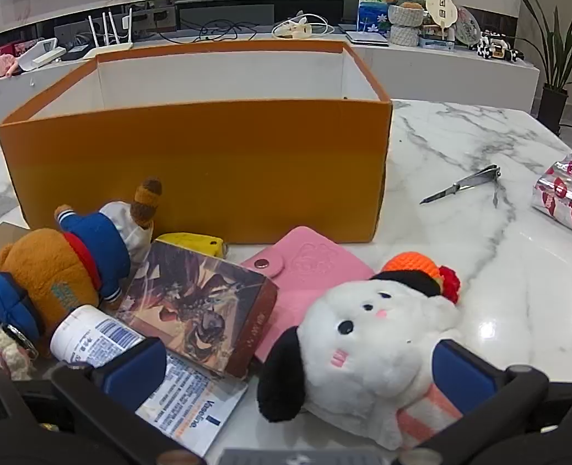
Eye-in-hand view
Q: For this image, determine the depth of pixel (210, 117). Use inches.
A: That's 10.3 inches.
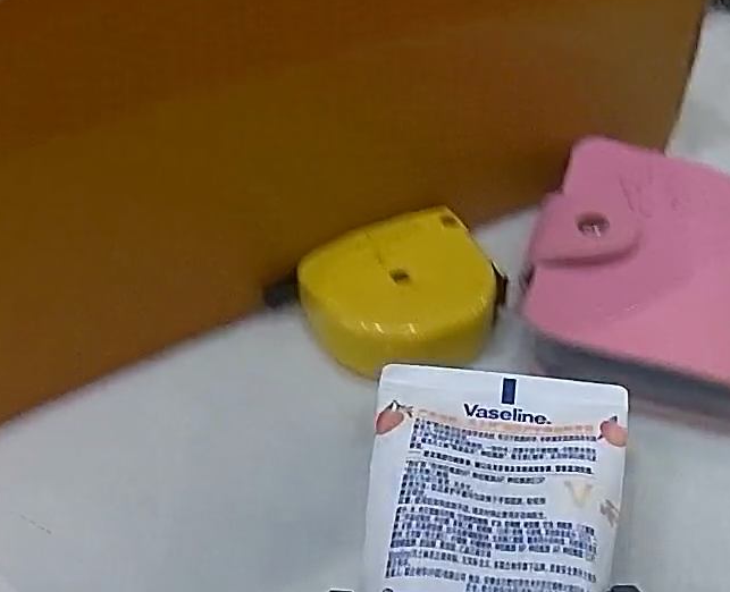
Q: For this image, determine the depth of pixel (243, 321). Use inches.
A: That's 9.5 inches.
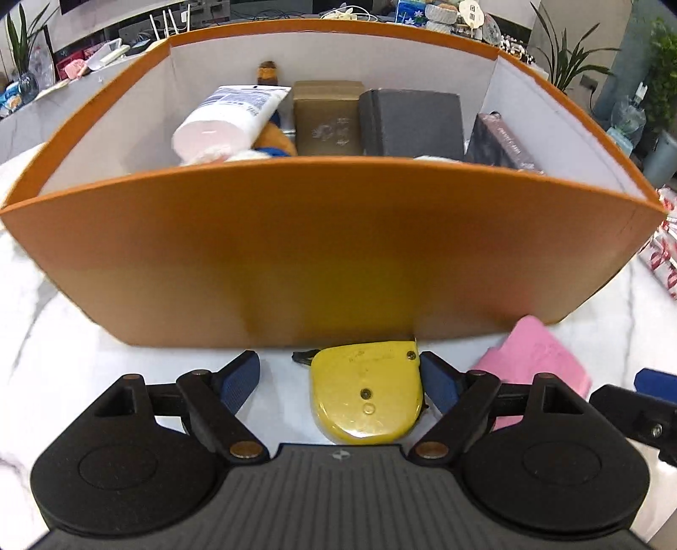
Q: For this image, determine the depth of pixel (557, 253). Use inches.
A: That's 4.1 inches.
